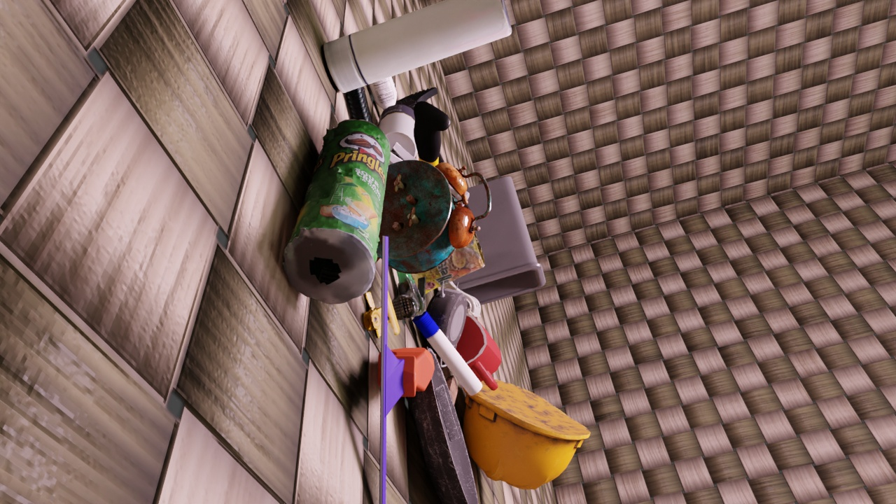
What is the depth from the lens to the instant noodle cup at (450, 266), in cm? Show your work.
Opposite edges: (417, 287), (481, 250)
True size parallel to the image plane: about 11.2 cm
Apparent size = sqrt((481 - 417)^2 + (287 - 250)^2) = 74 px
Focal length: about 640 px
Distance = focal length * true size / apparent size = 640 * 11.2 / 74 = 96.9 cm
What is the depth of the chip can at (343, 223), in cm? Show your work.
Opposite edges: (376, 125), (315, 300)
True size parallel to the image plane: about 16.5 cm
Apparent size = sqrt((376 - 315)^2 + (300 - 125)^2) = 185 px
Distance = focal length * true size / apparent size = 640 * 16.5 / 185 = 57.1 cm
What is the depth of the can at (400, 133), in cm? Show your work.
Opposite edges: (393, 105), (402, 160)
True size parallel to the image plane: about 8.6 cm
Apparent size = sqrt((402 - 393)^2 + (160 - 105)^2) = 56 px
Distance = focal length * true size / apparent size = 640 * 8.6 / 56 = 98.3 cm
